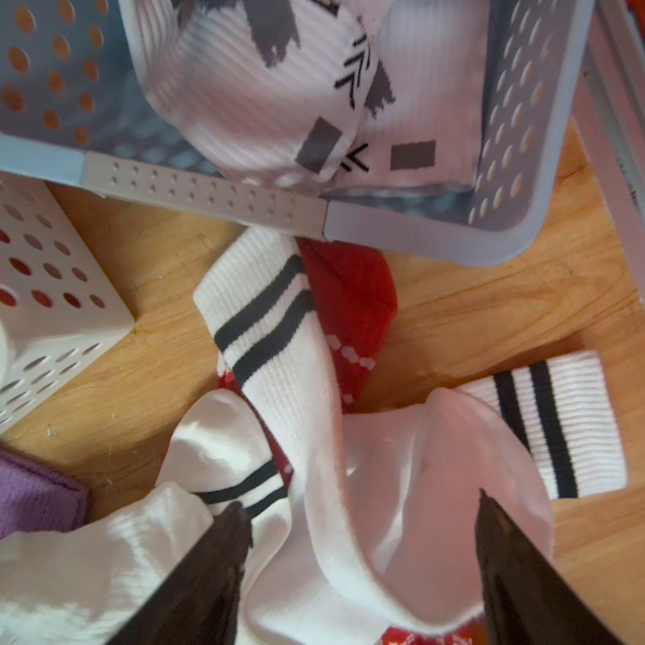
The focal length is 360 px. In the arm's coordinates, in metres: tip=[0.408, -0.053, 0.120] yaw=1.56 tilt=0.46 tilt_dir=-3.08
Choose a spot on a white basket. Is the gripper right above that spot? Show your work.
White basket: at (54, 314)
Where the gripper would land: (371, 428)
Offset right in the image: about -0.127 m
Offset up in the image: about 0.050 m
Image right, in the arm's axes = (cos(yaw), sin(yaw)) = (cos(1.56), sin(1.56)) = (0.011, 1.000)
Image up, in the arm's axes = (-sin(yaw), cos(yaw)) = (-1.000, 0.011)
Move = offset right * image right + offset up * image up = -0.127 * (0.011, 1.000) + 0.050 * (-1.000, 0.011) = (-0.051, -0.126) m
Target = tip + move = (0.408, -0.053) + (-0.051, -0.126) = (0.357, -0.179) m
Length of the move = sqrt((-0.051)^2 + (-0.126)^2) = 0.136 m
Lined up (within 0.02 m)? 0.136 >= 0.02, so no
